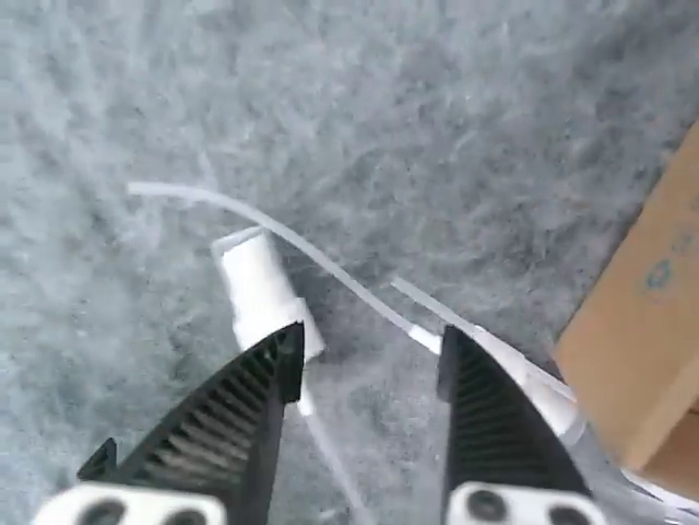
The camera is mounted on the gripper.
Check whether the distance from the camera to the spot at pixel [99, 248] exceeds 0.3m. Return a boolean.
false
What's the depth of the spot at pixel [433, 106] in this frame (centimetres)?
around 13.5cm
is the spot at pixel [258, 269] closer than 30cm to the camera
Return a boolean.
true
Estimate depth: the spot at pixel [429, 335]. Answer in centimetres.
around 15.3cm
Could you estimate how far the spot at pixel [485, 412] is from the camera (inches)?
around 3.9in
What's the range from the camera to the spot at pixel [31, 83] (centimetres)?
around 14.5cm
